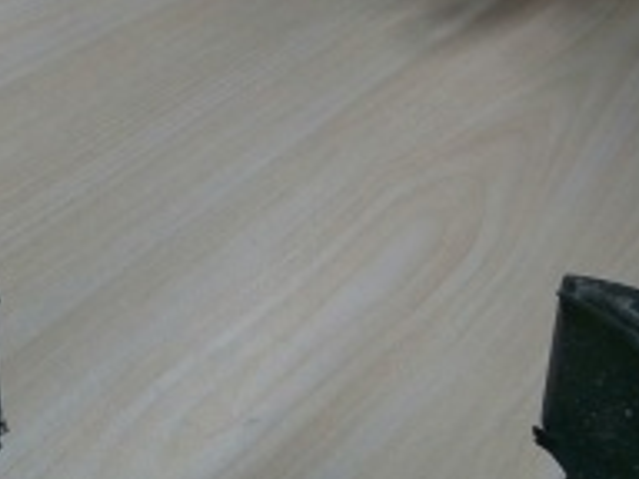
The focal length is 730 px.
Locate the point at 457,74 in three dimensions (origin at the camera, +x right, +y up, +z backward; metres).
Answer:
(0.047, 0.058, -0.265)

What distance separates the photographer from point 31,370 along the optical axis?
0.16 m

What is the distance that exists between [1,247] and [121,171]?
0.04m

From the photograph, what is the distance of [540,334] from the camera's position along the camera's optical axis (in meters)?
0.19

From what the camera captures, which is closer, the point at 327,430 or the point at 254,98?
the point at 327,430

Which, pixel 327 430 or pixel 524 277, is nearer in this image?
pixel 327 430

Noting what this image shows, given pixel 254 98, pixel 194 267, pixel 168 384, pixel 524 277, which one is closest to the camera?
pixel 168 384

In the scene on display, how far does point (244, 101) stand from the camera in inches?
9.19

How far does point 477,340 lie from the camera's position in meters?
0.19

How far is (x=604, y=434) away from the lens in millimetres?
88

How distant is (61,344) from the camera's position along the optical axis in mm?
162

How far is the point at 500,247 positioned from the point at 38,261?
12.7cm

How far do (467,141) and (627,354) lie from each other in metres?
0.16

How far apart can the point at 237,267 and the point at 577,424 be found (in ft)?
0.36

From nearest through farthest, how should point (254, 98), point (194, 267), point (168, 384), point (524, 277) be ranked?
point (168, 384) < point (194, 267) < point (524, 277) < point (254, 98)

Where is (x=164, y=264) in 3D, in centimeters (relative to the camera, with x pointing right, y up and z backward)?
(-4.0, -0.6, -18.4)

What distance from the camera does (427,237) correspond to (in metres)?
0.21

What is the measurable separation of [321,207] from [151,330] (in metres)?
0.06

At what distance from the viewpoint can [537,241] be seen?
217 mm

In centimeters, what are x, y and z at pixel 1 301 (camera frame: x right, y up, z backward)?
(-7.7, -1.5, -16.7)

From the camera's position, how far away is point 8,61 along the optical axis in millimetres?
225

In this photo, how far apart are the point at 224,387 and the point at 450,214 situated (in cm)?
8.9

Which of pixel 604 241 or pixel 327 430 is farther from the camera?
pixel 604 241
